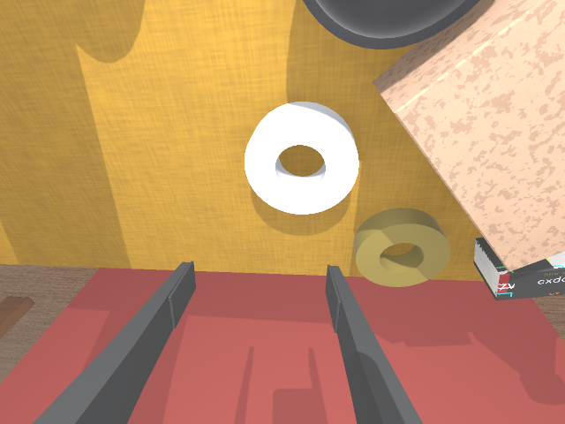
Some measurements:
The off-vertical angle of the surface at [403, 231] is 90 deg.
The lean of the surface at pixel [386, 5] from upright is 38 deg.
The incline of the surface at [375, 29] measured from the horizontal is 74 deg.
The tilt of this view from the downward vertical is 37 deg.
